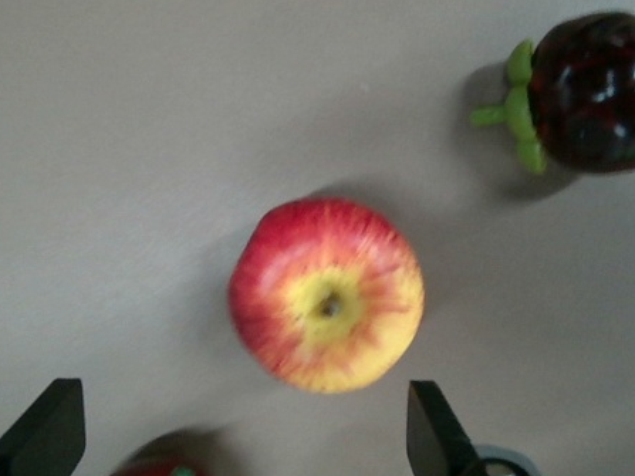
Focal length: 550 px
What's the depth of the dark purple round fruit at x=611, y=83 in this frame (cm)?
19.2 cm
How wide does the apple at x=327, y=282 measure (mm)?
67 mm
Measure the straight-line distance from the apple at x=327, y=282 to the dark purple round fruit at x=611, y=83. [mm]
122 mm
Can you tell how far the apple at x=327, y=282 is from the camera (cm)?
19.5 cm
